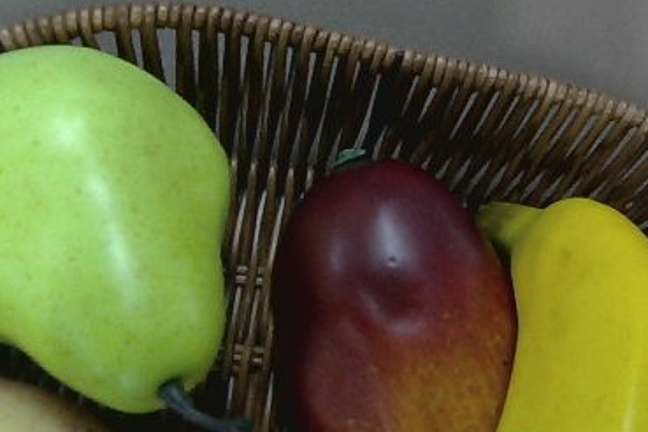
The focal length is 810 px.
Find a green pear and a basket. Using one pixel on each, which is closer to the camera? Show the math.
Green pear: at (57, 188), depth ≈ 16.9 cm
Basket: at (287, 92), depth ≈ 23.2 cm
Depths: 16.9 < 23.2
Closer to the camera: green pear
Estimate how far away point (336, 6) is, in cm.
26.7
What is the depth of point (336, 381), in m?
0.183
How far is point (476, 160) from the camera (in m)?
0.247
